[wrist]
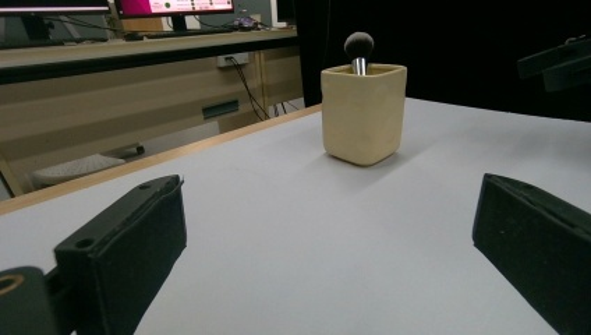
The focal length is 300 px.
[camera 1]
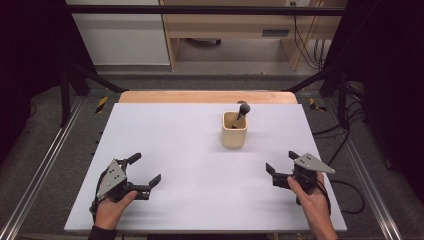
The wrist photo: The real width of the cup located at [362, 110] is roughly 94 millimeters.
